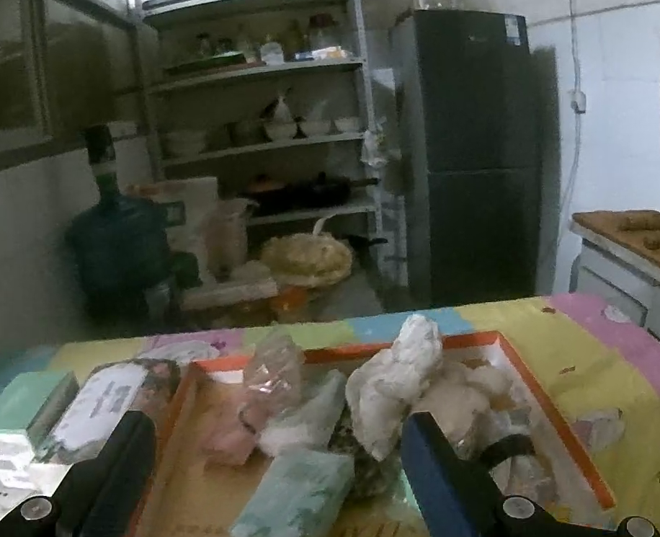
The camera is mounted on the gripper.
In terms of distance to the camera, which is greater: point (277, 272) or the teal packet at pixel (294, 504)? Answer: Probably point (277, 272).
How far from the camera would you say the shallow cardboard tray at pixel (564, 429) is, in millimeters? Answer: It's roughly 276 mm from the lens.
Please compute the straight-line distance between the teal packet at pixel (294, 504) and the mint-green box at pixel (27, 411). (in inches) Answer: Just about 8.7 in.
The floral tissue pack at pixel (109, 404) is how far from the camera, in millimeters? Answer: Estimated at 291 mm.
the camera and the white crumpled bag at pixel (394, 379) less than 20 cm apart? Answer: No.
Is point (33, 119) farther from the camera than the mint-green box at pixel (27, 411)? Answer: Yes.
